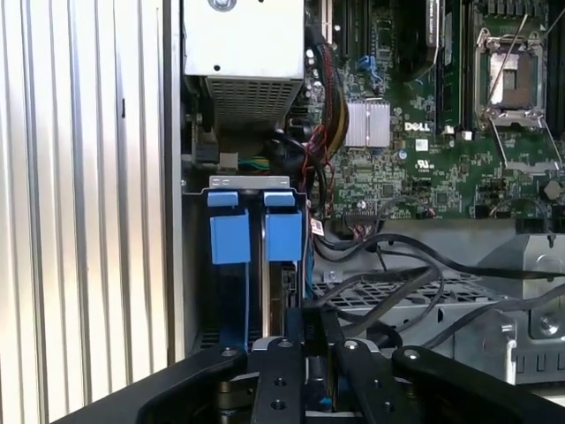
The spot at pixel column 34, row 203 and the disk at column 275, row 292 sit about 0.262 m from each other.
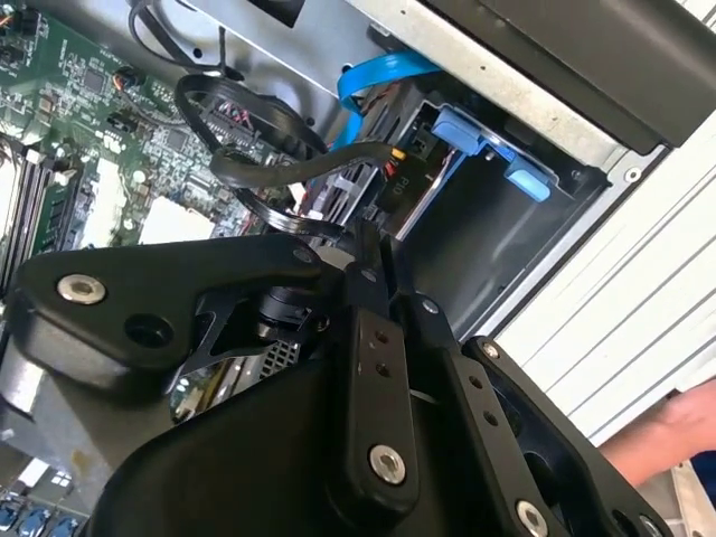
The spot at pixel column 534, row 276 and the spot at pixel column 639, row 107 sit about 0.064 m from each other.
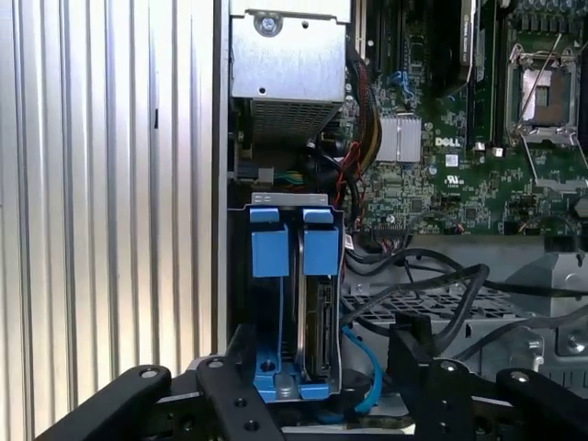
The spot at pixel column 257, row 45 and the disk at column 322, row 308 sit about 0.152 m from each other.
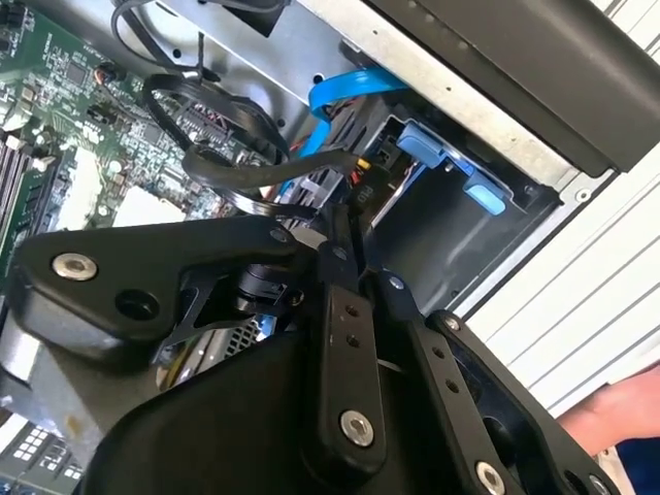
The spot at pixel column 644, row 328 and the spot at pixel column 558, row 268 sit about 0.109 m from each other.
